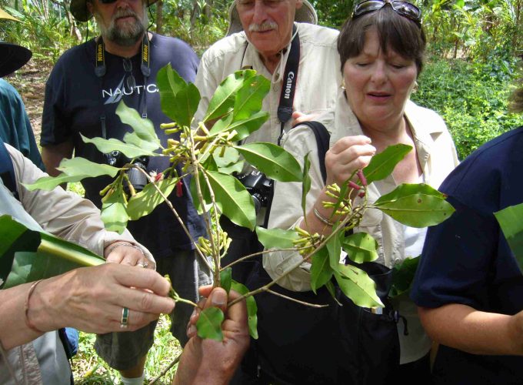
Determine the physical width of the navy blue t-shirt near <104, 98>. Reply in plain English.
I'd estimate 0.55m.
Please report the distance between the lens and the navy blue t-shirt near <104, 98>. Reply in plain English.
Estimated at 1.90m.
